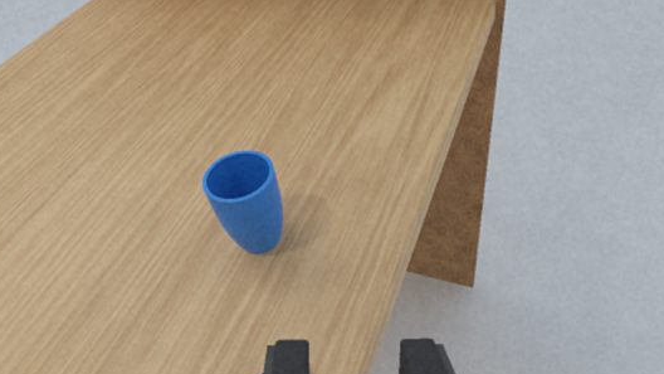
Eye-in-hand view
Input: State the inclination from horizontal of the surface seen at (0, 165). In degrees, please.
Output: 0 degrees
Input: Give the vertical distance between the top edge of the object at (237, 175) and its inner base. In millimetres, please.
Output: 70 millimetres
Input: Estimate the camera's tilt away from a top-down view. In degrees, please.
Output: 45 degrees
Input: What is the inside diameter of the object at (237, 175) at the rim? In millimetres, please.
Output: 49 millimetres
